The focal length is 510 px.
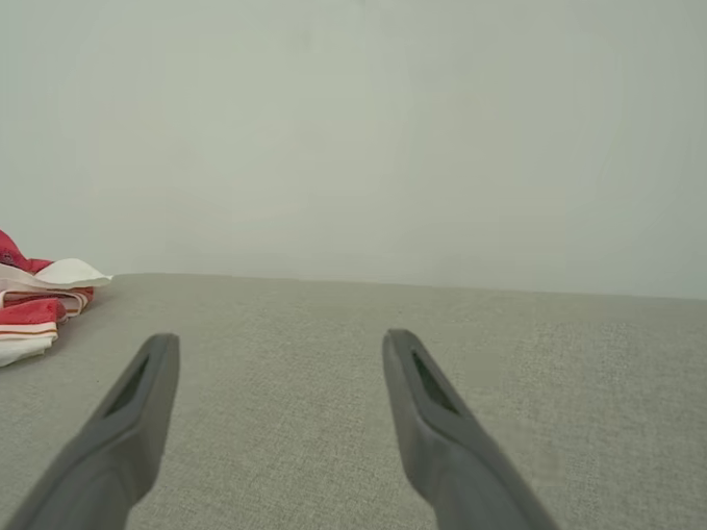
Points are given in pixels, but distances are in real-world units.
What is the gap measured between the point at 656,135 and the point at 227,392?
449 millimetres

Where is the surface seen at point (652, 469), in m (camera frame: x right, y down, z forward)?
(0.129, 0.088, 0.220)

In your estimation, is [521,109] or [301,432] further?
[521,109]

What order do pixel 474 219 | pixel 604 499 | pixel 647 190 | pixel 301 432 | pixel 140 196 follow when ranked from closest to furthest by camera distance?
pixel 604 499 < pixel 301 432 < pixel 647 190 < pixel 474 219 < pixel 140 196

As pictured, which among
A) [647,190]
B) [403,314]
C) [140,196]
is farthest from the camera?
[140,196]

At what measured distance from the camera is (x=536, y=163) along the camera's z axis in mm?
556

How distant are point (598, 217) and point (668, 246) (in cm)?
7.1

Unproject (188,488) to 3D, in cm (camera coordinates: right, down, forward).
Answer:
(-8.3, 11.4, 24.1)

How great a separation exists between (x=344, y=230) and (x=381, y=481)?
1.516 ft

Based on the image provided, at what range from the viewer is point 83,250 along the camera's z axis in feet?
2.915

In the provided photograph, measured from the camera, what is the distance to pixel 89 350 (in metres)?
0.408

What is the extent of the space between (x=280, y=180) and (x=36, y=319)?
13.94 inches

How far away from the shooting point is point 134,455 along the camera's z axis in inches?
3.06

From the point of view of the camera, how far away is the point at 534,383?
0.940 ft

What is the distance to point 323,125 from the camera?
0.631 m

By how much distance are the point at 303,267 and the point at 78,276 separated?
303mm

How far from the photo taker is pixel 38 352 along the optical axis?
40.4 centimetres

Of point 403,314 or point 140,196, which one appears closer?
point 403,314

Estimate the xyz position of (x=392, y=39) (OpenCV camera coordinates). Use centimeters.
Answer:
(3.8, -23.2, 56.9)

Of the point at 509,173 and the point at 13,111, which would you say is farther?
the point at 13,111

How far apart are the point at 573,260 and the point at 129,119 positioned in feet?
2.026

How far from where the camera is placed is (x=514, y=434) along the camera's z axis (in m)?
0.250

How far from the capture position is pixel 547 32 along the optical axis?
20.25 inches
